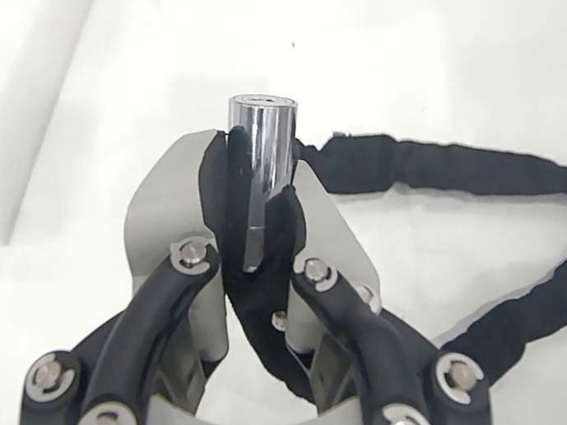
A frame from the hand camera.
**Question:** How wide is the cylinder @ (262, 151), for grasping purposes?
**Answer:** 0.7 inches.

**Question:** Looking at this photo, what's the depth of the cylinder @ (262, 151)?
**Answer:** 4.4 inches.

**Question:** real length of the cylinder @ (262, 151)?
**Answer:** 1.9 inches.

